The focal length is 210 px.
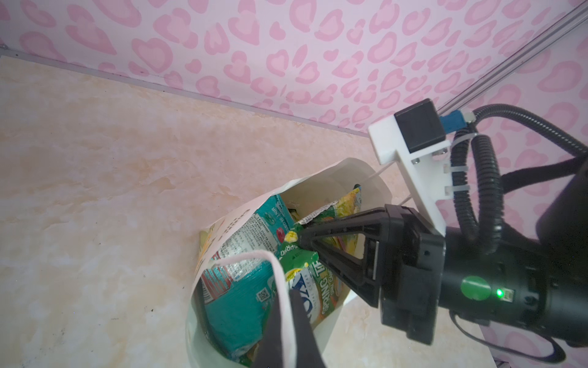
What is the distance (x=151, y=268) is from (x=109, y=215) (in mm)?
107

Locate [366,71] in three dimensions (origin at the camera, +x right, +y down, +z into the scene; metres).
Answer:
(0.219, -0.288, 0.563)

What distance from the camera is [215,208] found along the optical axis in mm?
412

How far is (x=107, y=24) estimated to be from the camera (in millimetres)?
381

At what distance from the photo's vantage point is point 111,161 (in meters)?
0.366

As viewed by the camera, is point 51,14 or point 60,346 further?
point 51,14

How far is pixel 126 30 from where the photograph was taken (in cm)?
39.2

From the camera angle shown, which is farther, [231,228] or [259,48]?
[259,48]

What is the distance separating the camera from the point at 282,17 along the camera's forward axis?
421 millimetres

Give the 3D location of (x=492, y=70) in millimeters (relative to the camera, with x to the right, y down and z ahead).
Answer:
(634, -326, 632)

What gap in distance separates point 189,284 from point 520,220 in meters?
0.875

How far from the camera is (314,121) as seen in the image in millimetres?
693

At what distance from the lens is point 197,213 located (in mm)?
393

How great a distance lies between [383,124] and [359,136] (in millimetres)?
631

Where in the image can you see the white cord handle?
(251, 256)

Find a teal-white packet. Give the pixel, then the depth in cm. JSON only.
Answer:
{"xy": [235, 306], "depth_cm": 21.5}

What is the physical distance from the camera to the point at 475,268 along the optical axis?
0.134 m

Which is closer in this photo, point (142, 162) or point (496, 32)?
point (142, 162)

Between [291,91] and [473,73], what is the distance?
573 mm
